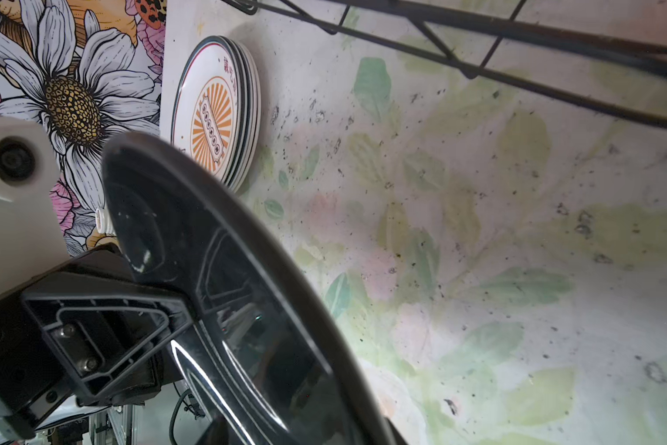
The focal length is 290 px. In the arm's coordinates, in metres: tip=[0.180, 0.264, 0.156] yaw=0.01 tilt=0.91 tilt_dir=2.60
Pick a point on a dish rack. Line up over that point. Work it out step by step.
Dish rack: at (636, 55)
Spot straight below the gripper: (459, 340)
Error right in the picture ≈ 0.072 m
Error up in the picture ≈ 0.138 m
Picture right, in the arm's axes = (cos(yaw), sin(yaw)) = (cos(0.01), sin(0.01)) = (1.000, 0.010)
Picture up, in the arm's axes = (-sin(yaw), cos(yaw)) = (-0.010, 1.000)
Move = error right × picture right + error up × picture up = 0.072 × (1.000, 0.010) + 0.138 × (-0.010, 1.000) = (0.071, 0.139) m
Goal = tip + move = (0.180, 0.264) + (0.071, 0.139) = (0.251, 0.403) m
Distance to move = √(0.071² + 0.139²) = 0.156 m
Lined up before the move (within 0.02 m)? 0.156 ≥ 0.02, so no
